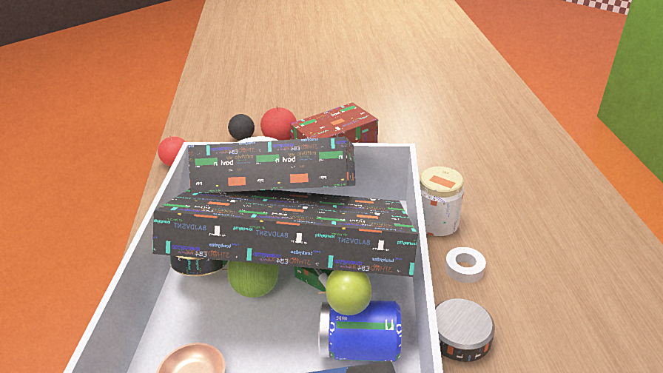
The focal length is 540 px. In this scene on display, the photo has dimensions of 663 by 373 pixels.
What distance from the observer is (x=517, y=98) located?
128.7 centimetres

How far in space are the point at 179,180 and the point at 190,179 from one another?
155 mm

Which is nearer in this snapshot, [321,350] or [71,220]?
[321,350]

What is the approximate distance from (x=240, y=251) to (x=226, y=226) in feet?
0.113

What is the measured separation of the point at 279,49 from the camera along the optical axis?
1.566 meters

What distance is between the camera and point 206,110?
50.42 inches

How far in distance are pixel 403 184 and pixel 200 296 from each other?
39.6 cm

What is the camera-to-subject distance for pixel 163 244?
64.1cm

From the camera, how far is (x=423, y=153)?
43.53 inches

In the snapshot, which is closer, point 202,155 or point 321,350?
point 321,350

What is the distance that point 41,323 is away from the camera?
1.587 metres

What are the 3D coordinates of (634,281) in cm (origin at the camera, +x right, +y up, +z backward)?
(45.6, -14.3, -80.9)

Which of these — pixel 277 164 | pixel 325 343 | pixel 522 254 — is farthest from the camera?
pixel 522 254

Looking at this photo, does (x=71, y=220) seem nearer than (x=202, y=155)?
No

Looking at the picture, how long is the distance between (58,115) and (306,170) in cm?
231.2

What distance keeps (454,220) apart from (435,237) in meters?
0.045

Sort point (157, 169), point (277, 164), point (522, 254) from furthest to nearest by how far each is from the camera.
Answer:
point (157, 169) → point (522, 254) → point (277, 164)

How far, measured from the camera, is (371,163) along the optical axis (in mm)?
933

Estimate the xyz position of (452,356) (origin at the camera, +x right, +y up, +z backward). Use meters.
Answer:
(0.157, -0.221, -0.699)

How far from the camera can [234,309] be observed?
78.3 cm

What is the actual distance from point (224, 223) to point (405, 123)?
66.8cm

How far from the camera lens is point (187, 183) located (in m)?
0.933

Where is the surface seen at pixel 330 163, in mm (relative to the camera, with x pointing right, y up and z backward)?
(-2, 30, -726)
